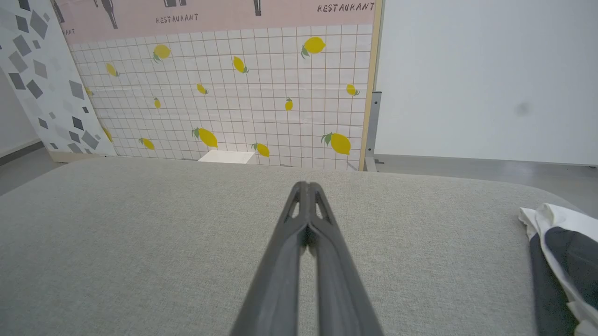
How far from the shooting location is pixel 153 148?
114.8 cm

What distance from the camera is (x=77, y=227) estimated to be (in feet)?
1.03

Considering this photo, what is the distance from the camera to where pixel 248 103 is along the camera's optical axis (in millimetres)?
928

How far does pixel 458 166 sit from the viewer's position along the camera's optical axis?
1.06 m

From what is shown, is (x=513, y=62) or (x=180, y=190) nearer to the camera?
(x=180, y=190)

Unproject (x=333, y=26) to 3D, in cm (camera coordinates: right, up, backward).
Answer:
(11.2, 45.8, -74.4)

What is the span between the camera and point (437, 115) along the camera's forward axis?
0.97 metres

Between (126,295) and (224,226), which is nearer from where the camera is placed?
(126,295)

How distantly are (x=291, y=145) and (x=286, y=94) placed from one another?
0.21 m

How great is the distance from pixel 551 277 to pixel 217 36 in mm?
1007

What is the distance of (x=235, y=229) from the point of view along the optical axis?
0.982ft

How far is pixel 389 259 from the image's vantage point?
0.25 m

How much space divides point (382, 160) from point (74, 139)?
5.456 feet

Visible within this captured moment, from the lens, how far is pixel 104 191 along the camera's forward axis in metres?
0.40

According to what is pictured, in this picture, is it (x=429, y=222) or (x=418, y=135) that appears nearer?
(x=429, y=222)

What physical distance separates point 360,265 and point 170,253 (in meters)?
0.22

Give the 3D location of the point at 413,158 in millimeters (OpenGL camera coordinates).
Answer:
(541, 40, -1089)

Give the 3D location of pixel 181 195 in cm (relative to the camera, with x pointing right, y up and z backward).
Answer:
(-19.4, -4.7, -37.4)

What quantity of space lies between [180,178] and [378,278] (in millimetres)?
376

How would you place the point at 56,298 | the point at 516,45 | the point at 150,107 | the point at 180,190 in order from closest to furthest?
the point at 56,298
the point at 180,190
the point at 516,45
the point at 150,107

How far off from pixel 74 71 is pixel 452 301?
4.972 ft

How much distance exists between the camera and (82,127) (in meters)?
1.16

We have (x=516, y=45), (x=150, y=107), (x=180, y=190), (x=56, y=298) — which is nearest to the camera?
(x=56, y=298)
